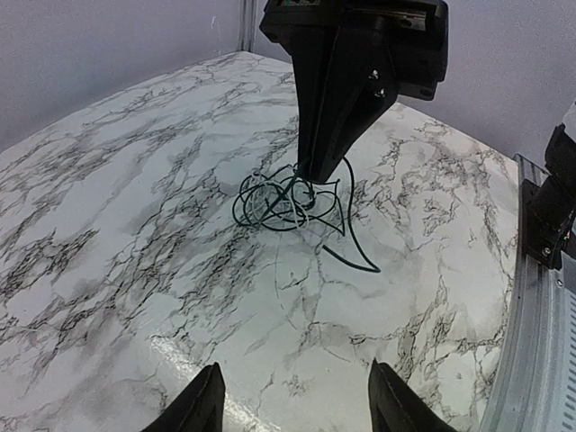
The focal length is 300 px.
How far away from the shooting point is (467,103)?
0.52m

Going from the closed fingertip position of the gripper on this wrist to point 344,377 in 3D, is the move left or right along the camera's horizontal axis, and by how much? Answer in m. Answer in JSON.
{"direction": "right", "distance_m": 0.036}

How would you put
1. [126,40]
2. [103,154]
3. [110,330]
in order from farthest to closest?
[126,40], [103,154], [110,330]

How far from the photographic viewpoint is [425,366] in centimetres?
20.7

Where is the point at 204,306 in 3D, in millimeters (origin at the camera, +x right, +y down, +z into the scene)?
(-70, 66, 226)

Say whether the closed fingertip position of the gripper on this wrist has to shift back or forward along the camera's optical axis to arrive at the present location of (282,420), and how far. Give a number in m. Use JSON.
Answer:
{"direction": "forward", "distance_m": 0.081}

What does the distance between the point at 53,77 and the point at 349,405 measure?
631 millimetres

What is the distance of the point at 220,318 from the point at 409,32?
0.23 metres

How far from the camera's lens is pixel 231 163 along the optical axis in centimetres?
35.4

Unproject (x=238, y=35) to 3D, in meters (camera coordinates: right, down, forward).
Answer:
(-0.149, -0.498, 0.701)

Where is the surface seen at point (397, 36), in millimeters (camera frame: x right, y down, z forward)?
(54, -96, 132)

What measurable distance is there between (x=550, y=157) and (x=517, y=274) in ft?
0.56

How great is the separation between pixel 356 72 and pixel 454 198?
296 millimetres

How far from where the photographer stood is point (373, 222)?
31.1 centimetres

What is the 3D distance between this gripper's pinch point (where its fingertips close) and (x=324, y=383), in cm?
12.1

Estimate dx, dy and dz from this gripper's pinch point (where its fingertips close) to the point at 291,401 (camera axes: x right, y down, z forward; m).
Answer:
(-0.003, 0.070, 0.090)

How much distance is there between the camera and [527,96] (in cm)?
43.4

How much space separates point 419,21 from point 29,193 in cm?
43.7

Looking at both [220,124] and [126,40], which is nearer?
[220,124]

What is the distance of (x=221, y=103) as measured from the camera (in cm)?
46.3

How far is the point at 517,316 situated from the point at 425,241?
132 millimetres

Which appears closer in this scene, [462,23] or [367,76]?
[367,76]

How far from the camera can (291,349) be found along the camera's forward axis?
0.21 m

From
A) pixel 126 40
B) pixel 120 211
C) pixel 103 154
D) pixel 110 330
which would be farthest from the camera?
pixel 126 40

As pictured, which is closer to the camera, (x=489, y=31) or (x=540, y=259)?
(x=540, y=259)

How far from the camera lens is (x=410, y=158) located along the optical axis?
1.345 ft

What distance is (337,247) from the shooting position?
28.2 centimetres
